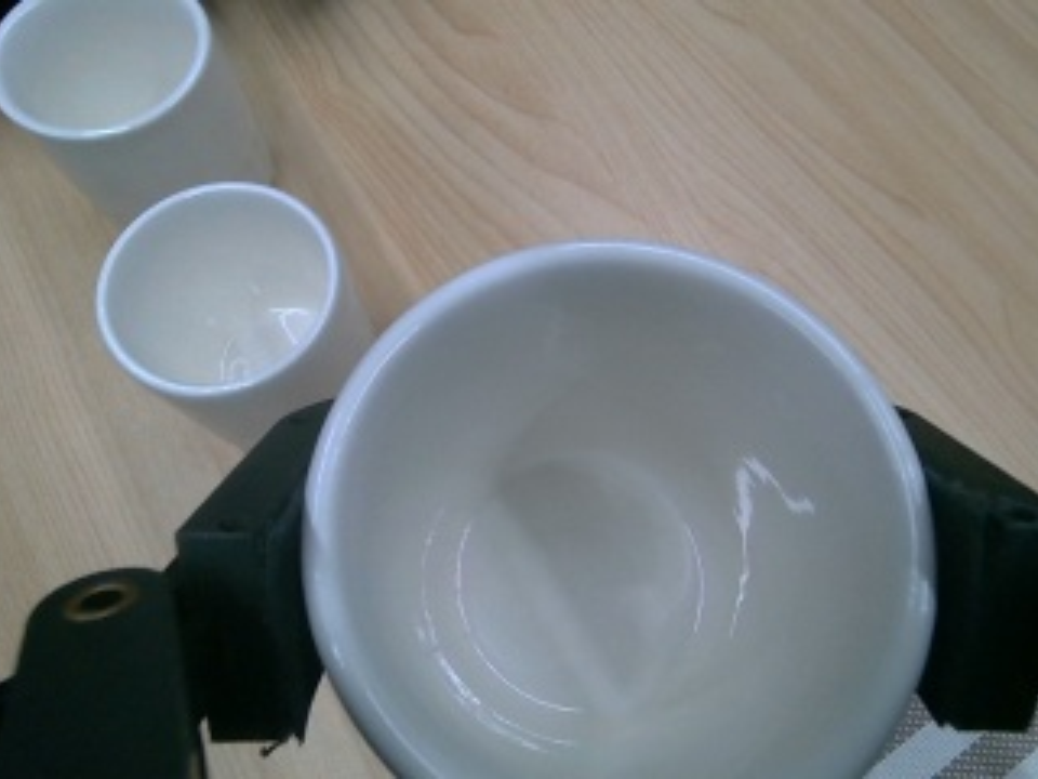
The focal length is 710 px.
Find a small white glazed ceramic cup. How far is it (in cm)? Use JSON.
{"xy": [108, 69], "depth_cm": 21.7}
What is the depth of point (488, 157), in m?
0.277
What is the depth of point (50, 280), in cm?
25.4
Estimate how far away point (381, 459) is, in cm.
8.4
